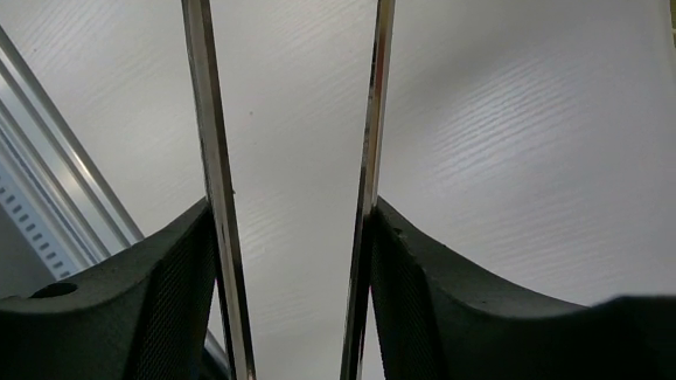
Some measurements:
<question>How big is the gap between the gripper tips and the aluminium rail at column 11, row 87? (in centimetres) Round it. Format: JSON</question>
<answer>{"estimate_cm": 34}</answer>
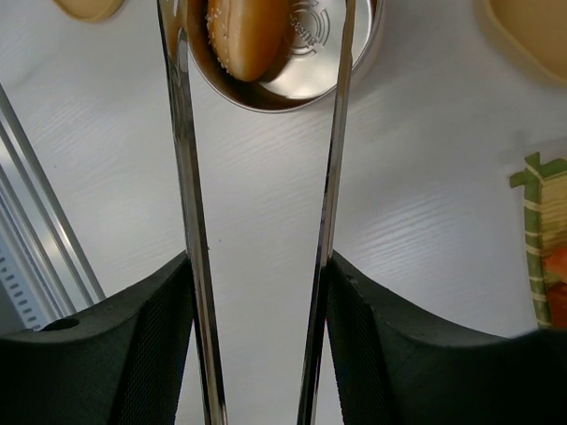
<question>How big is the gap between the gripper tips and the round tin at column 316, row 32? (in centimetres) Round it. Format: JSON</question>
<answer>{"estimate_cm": 17}</answer>
